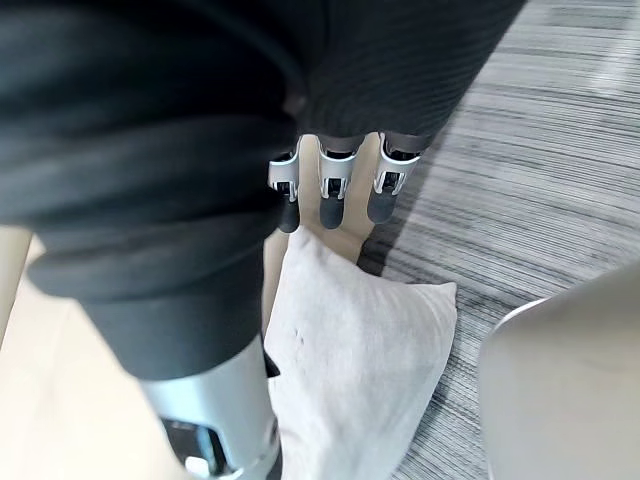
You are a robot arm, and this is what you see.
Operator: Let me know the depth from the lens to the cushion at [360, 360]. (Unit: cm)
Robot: 33.9 cm from the camera.
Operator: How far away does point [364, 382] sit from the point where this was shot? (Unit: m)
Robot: Somewhere near 0.342 m.
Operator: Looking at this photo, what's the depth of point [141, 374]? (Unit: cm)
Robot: It's roughly 5.9 cm from the lens.
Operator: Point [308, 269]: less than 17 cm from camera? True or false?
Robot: False
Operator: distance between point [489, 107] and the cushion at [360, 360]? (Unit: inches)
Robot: approx 19.1 in
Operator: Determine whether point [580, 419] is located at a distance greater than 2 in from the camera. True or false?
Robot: True
